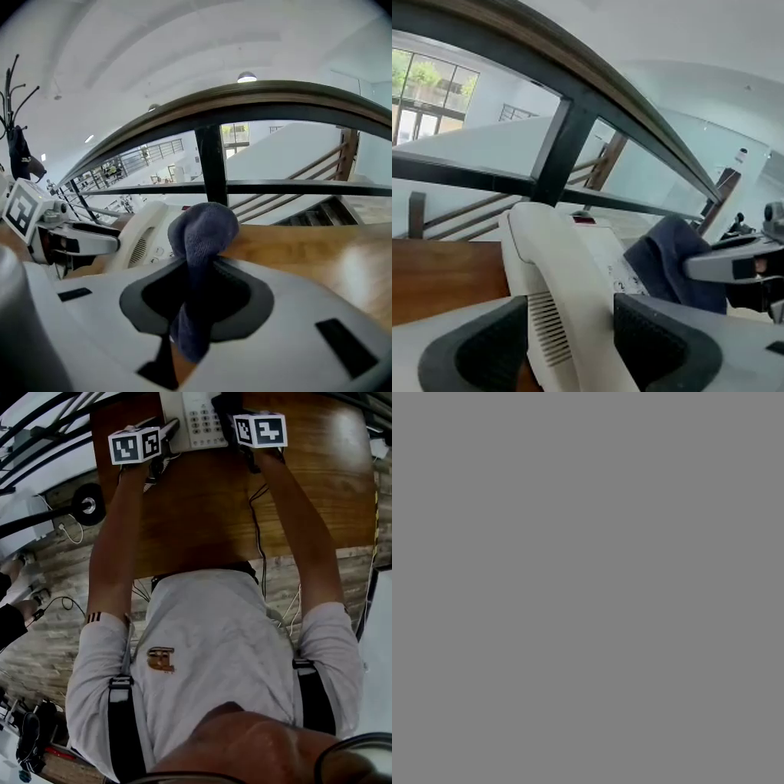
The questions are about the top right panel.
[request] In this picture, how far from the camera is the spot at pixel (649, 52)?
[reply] 8.2 ft.
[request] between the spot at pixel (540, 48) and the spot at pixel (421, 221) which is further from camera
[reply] The spot at pixel (421, 221).
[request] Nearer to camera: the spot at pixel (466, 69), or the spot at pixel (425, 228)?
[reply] The spot at pixel (425, 228).
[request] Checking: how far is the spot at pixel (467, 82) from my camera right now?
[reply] 21.7 ft.
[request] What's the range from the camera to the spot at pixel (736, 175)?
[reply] 5.0 ft.
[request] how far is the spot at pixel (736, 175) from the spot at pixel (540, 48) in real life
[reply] 6.5 ft.
